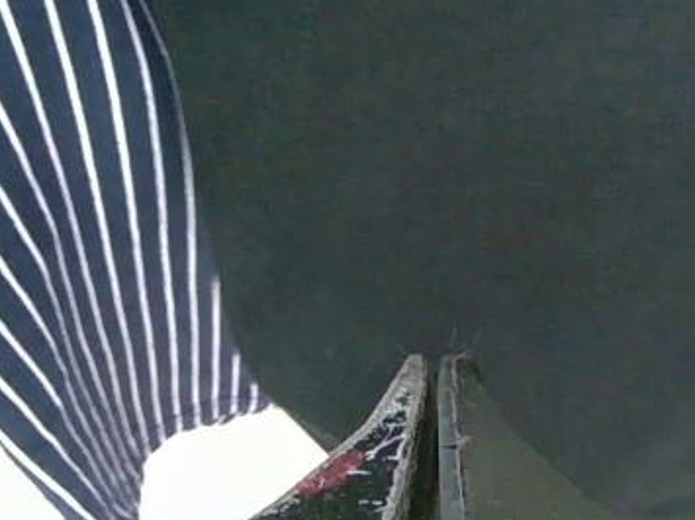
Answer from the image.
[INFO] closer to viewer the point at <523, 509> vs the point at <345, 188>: The point at <523, 509>.
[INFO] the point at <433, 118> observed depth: 0.18 m.
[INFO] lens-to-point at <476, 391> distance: 0.12 m.
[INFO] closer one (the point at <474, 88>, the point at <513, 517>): The point at <513, 517>.
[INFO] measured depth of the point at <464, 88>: 0.18 m.
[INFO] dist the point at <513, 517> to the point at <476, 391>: 0.04 m.
